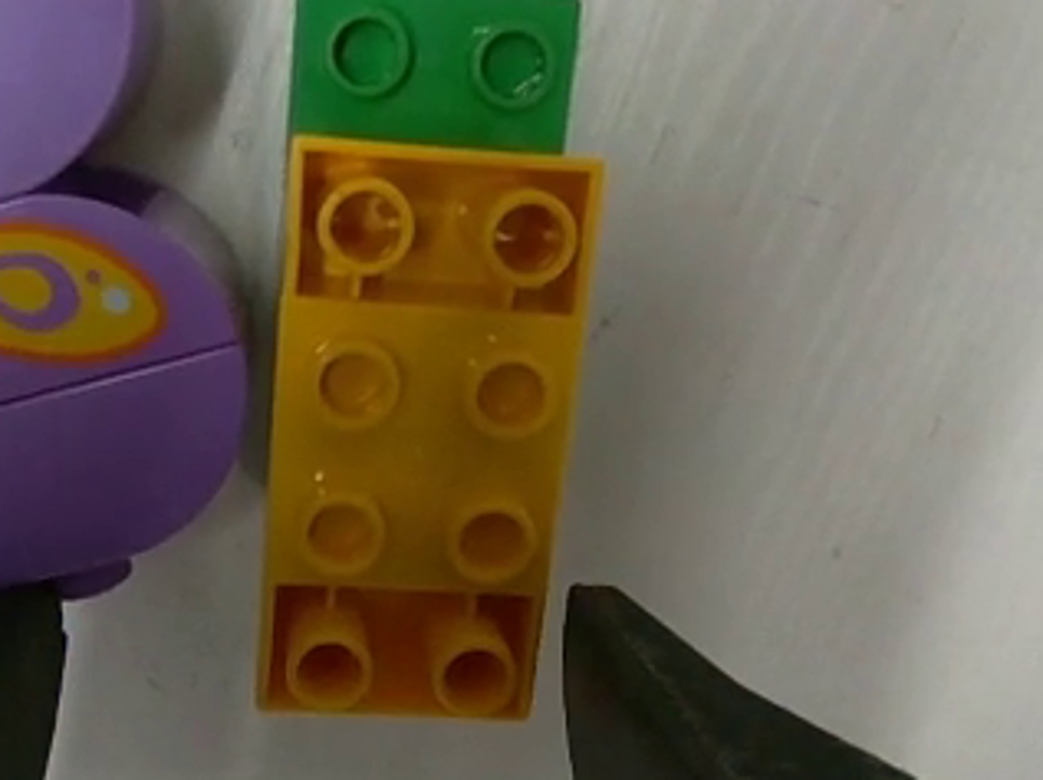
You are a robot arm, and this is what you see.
Question: I need the width of the orange brick at pixel (419, 432).
Answer: roughly 3.1 cm

Question: Looking at this picture, how long is the orange brick at pixel (419, 432)?
Answer: roughly 6.1 cm

Question: The small green brick at pixel (442, 60) to the orange brick at pixel (419, 432), how far?
Answer: roughly 4.2 cm

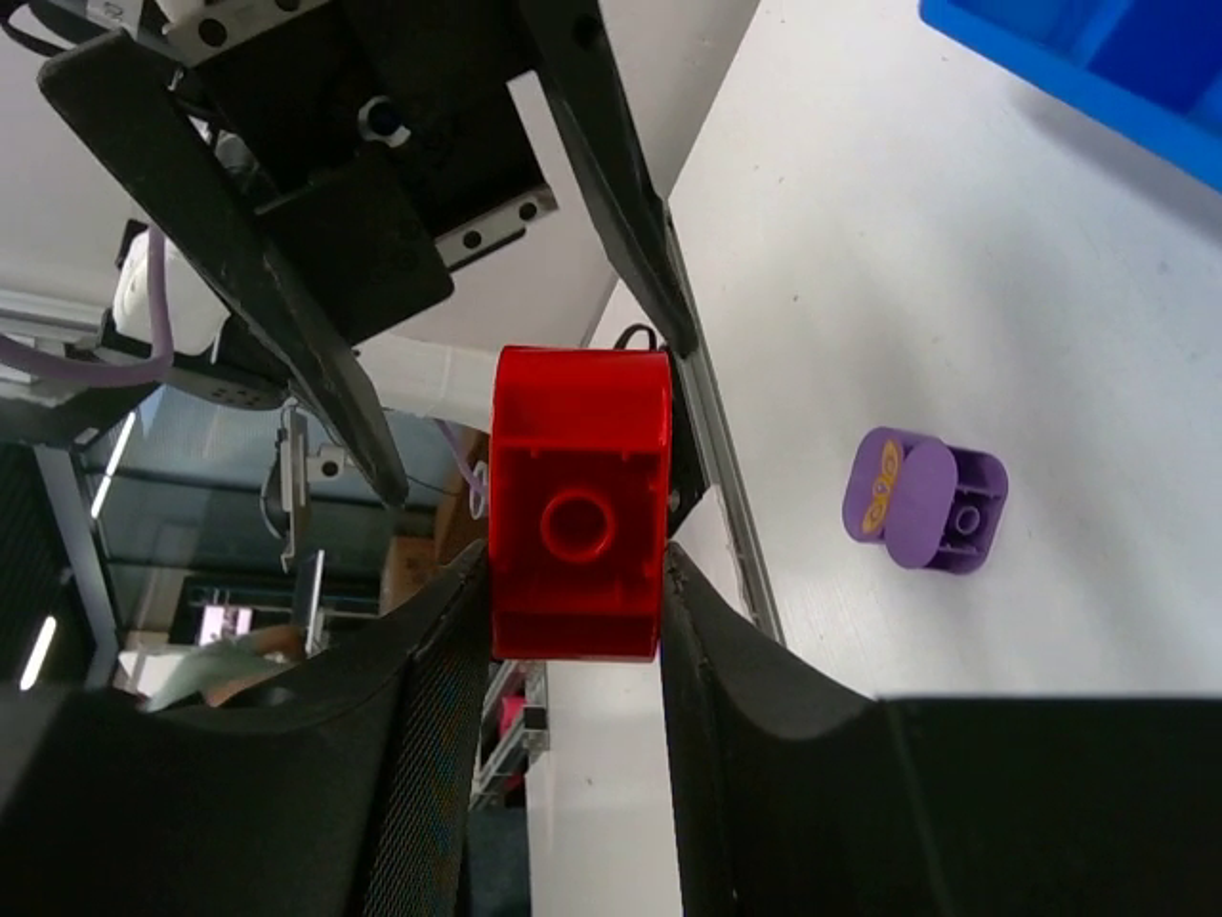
Question: I need the width of the red brick at pixel (579, 501).
Answer: roughly 3.3 cm

Question: Looking at this picture, how long is the red brick at pixel (579, 501)?
Answer: roughly 5.7 cm

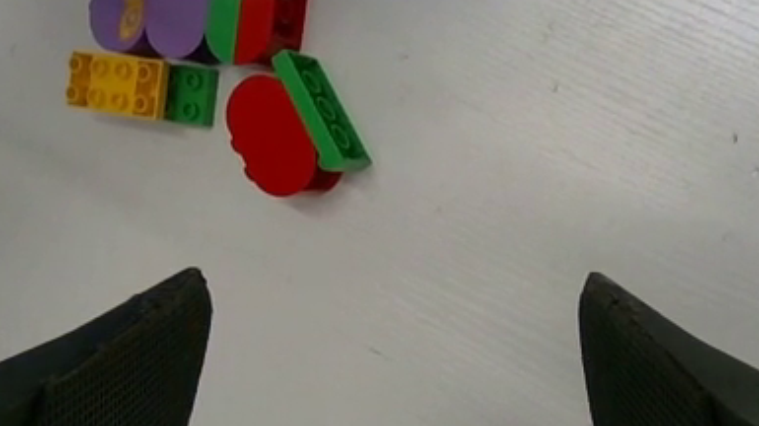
Question: I need the width of the yellow brick at pixel (113, 81).
Answer: roughly 3.1 cm

